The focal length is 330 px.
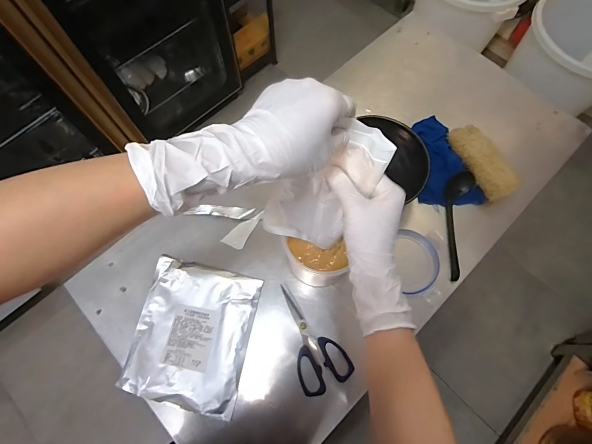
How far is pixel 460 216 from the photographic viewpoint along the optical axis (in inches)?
25.89

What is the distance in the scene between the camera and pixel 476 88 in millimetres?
781

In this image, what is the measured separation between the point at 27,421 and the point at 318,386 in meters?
1.431

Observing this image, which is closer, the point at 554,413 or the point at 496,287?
the point at 554,413

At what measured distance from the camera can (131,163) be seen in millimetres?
211

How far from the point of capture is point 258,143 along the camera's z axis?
236mm

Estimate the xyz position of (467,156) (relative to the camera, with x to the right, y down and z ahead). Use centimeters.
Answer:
(34.0, -13.0, 65.6)

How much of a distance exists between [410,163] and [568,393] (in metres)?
1.183

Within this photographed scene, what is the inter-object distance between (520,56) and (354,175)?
143.9 cm

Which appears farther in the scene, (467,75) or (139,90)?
(139,90)

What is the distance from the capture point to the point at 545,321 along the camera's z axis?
4.499 feet

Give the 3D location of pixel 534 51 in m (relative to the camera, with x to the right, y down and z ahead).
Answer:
(0.899, -0.642, 1.248)

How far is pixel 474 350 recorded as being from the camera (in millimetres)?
1413

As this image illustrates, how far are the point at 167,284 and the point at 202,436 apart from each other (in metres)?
0.255

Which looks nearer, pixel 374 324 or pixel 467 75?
pixel 374 324

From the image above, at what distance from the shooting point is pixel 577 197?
5.049 feet

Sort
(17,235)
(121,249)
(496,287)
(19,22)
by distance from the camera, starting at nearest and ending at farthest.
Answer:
1. (17,235)
2. (121,249)
3. (19,22)
4. (496,287)

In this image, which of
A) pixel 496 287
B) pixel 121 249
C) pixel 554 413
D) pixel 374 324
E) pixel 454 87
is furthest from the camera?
pixel 496 287

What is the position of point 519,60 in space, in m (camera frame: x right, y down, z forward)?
(0.905, -0.654, 1.345)

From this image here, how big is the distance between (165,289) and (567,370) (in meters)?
1.423

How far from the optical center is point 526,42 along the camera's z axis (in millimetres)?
1299

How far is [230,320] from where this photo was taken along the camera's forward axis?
1.877 feet

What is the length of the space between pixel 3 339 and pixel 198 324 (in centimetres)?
134.1
